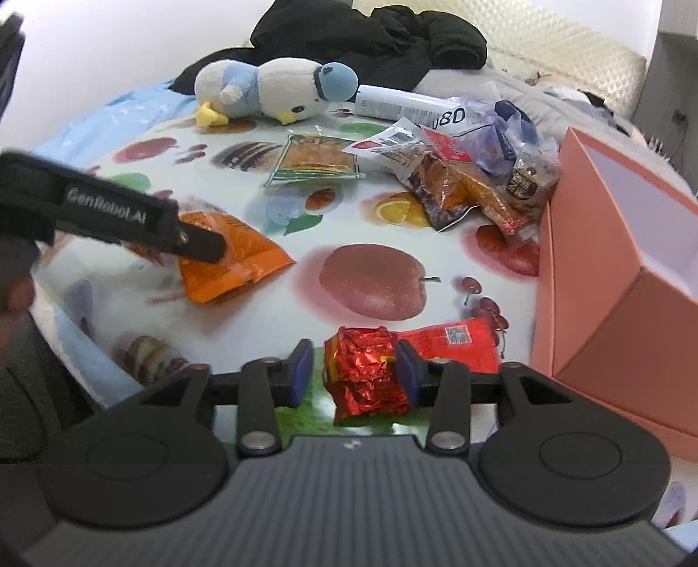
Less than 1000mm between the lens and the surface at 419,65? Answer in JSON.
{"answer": true}

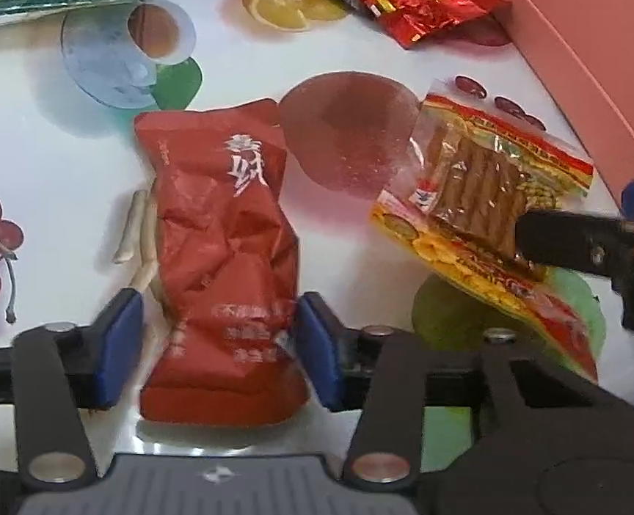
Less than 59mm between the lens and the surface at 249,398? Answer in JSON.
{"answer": false}

